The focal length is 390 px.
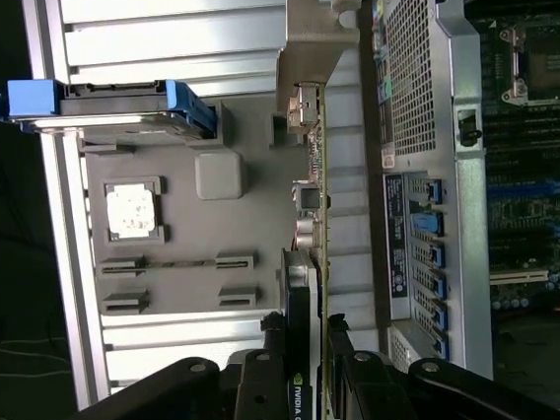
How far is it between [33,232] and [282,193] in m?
1.152

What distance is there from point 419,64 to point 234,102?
18.3 centimetres

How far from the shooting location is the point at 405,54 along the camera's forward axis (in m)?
0.281

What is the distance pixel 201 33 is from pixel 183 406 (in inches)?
14.15

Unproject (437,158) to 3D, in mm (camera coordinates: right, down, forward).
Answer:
(98, -32, 239)

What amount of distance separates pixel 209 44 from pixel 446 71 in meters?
0.241

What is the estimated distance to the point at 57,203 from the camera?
386 millimetres

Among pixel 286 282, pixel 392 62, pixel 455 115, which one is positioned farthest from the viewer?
pixel 392 62

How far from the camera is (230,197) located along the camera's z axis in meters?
0.241

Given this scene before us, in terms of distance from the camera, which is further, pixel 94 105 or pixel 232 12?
pixel 232 12

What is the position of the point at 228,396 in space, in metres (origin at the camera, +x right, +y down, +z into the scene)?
(-0.013, 0.049, 0.100)

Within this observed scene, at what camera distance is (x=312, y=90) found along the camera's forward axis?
0.148 meters

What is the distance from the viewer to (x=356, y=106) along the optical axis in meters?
0.376

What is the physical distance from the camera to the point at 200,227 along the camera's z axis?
38.3 centimetres

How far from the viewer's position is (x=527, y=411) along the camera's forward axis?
3.19 inches

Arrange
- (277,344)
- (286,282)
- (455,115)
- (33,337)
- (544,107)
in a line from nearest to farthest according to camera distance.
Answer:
(277,344)
(286,282)
(455,115)
(544,107)
(33,337)

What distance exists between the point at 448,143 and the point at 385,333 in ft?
0.764

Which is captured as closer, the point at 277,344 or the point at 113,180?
the point at 277,344

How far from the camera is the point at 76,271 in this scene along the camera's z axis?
1.294 feet

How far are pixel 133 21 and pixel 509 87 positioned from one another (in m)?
0.361

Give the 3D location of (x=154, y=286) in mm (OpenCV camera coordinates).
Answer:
(-125, 76, 387)

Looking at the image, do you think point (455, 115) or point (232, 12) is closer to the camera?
point (455, 115)

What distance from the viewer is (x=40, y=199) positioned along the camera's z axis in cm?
120.8
